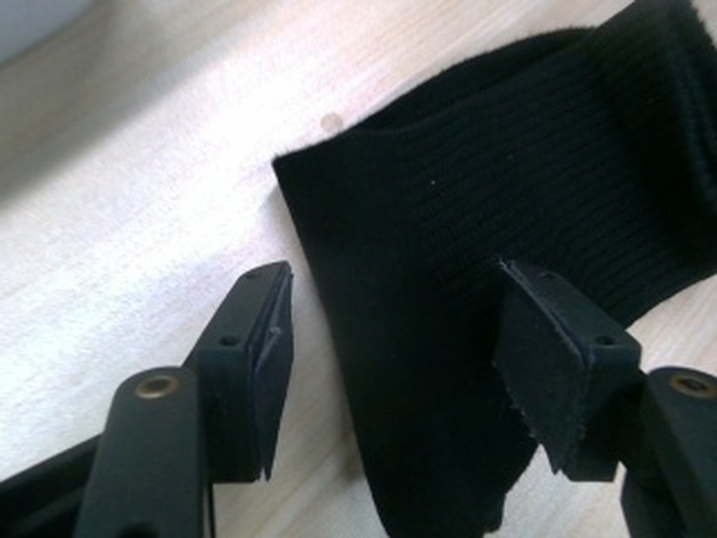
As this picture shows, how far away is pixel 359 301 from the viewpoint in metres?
0.103

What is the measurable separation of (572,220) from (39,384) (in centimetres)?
13.0

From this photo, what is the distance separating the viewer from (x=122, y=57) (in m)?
0.125

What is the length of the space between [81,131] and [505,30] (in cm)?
13.2

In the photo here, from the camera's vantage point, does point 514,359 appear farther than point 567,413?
Yes

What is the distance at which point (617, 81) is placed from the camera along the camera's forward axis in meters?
0.125

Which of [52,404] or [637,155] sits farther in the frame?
[637,155]

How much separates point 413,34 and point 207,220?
0.283ft

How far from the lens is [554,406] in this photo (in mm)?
76

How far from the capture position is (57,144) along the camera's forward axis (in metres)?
0.117

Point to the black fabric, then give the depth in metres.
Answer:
[525,202], 0.117 metres

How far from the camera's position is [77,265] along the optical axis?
11.3cm

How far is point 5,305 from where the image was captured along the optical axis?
10.7 cm

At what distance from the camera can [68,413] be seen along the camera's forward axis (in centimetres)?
10.7

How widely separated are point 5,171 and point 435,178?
0.101 m

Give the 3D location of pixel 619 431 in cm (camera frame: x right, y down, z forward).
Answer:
(3.8, 2.4, 7.1)

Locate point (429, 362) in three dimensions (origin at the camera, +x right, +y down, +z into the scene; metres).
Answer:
(0.014, 0.019, 0.100)

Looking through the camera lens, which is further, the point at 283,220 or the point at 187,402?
the point at 283,220
